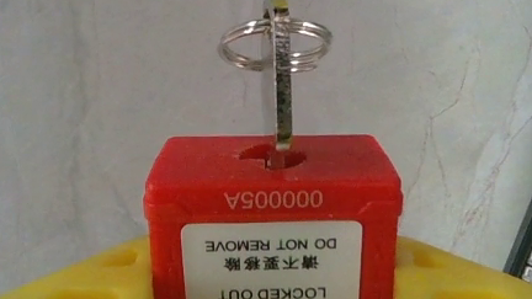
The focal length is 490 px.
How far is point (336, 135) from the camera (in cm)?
8.6
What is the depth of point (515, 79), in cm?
23.3
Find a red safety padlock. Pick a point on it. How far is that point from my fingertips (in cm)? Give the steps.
Where the fingertips would meet: at (275, 269), depth ~ 9.3 cm
Red safety padlock: at (274, 231), depth ~ 7.0 cm
Forward = object depth - fingertip depth = 7.0 - 9.3 = -2.3 cm
Right of the fingertips ~ 0.0 cm
Down from the fingertips ~ -1.4 cm
Distance = sqrt(forward**2 + right**2 + down**2) = sqrt((-2.3)**2 + 0.0**2 + (-1.4)**2) = 2.7 cm
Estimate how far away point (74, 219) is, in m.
0.280
